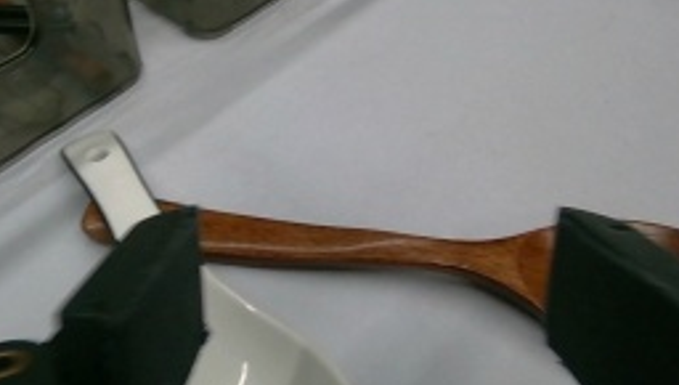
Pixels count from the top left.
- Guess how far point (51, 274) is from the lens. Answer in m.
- roughly 0.154 metres
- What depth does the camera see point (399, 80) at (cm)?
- roughly 21.6 centimetres
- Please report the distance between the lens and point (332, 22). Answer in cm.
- roughly 23.5 centimetres
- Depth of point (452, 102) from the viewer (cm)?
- roughly 21.1 centimetres
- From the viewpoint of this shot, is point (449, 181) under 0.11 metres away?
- no
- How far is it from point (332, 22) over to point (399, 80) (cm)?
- roughly 4.2 centimetres
